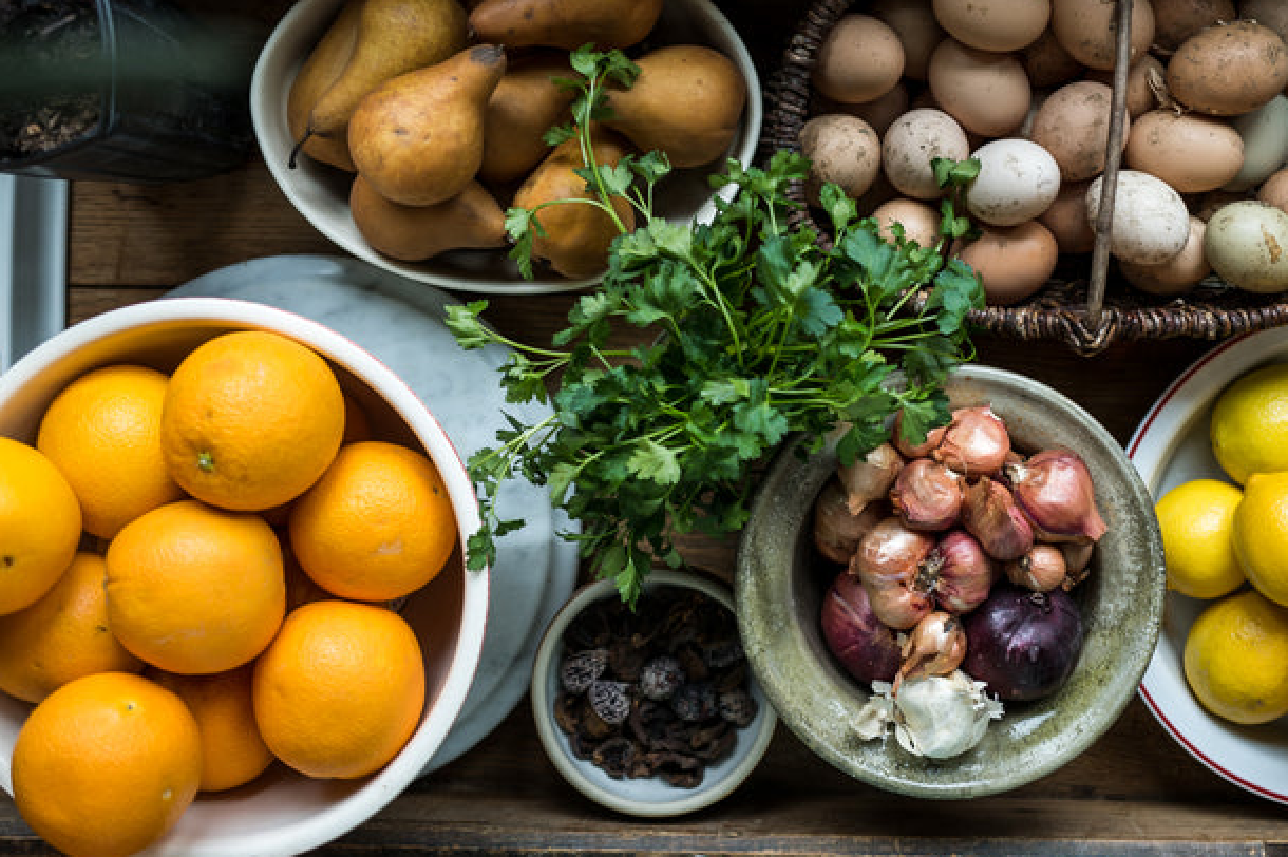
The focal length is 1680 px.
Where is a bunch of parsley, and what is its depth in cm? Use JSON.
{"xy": [710, 351], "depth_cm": 72.9}
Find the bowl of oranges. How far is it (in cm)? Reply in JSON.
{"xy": [193, 585], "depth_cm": 68.9}
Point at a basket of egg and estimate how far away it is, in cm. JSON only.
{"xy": [1115, 127], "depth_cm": 80.0}
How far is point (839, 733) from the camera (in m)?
0.78
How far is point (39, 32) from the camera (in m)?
0.75
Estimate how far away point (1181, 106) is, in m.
0.83
